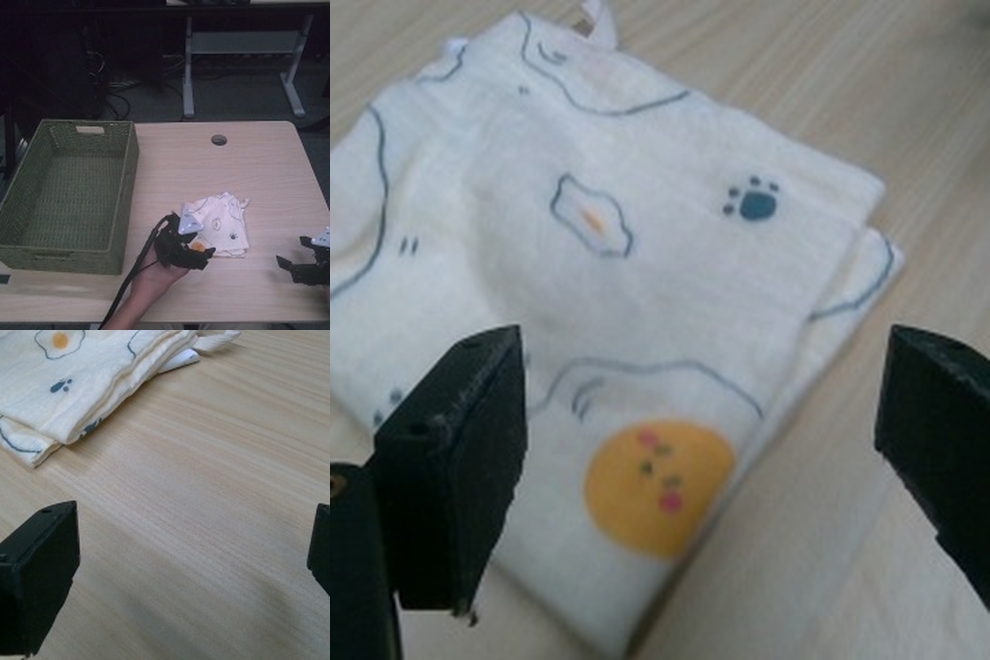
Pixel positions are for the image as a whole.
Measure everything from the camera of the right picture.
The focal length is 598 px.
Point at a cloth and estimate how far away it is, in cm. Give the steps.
Location: (592, 290)
Edges: (349, 133), (770, 439)
Apparent span = √((770 - 349)² + (439 - 133)²) = 520 px
True span ≈ 14.6 cm
Distance from the camera = focal length × true span / apparent span = 598 × 14.6 / 520 = 16.8 cm
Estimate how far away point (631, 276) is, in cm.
16.7
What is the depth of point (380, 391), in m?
0.15
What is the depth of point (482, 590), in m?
0.14
